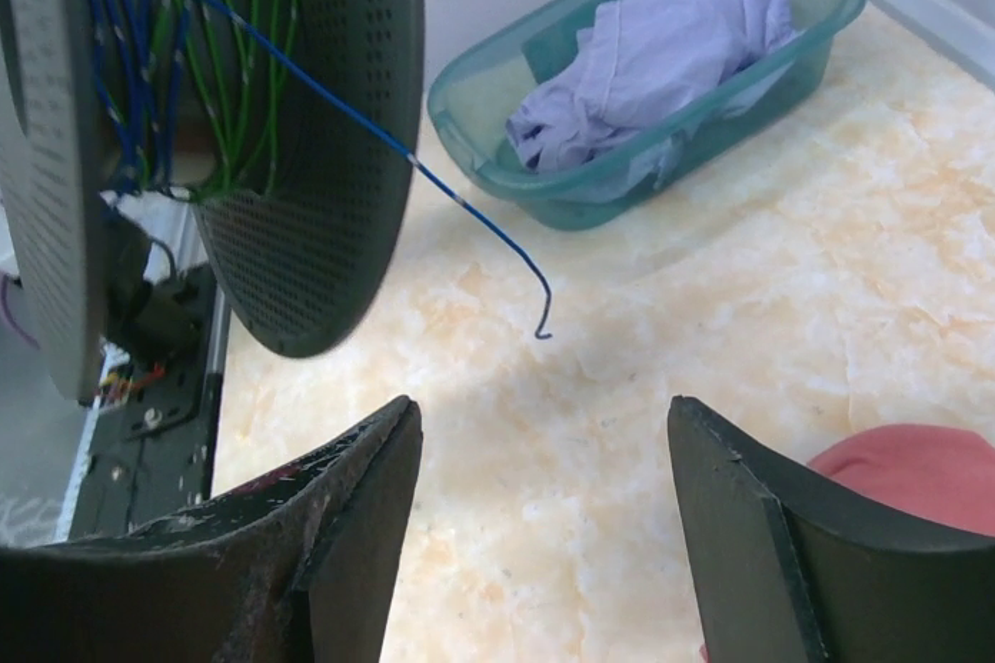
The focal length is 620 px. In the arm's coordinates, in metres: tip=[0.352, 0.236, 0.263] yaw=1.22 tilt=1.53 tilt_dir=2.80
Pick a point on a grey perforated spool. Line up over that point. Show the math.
Grey perforated spool: pixel (299, 245)
Going straight down, the gripper lands at: (654, 630)
Offset right in the picture ~ -0.079 m
Offset up in the picture ~ 0.063 m
Picture right, in the arm's axes = (cos(yaw), sin(yaw)) = (cos(1.22), sin(1.22)) = (0.344, 0.939)
Picture up, in the arm's axes = (-sin(yaw), cos(yaw)) = (-0.939, 0.344)
Move = offset right * picture right + offset up * picture up = -0.079 * (0.344, 0.939) + 0.063 * (-0.939, 0.344) = (-0.086, -0.053) m
Target = tip + move = (0.352, 0.236) + (-0.086, -0.053) = (0.266, 0.183) m
Distance to move = sqrt((-0.086)**2 + (-0.053)**2) = 0.101 m
Lined up before moving (within 0.02 m)? 0.101 >= 0.02, so no
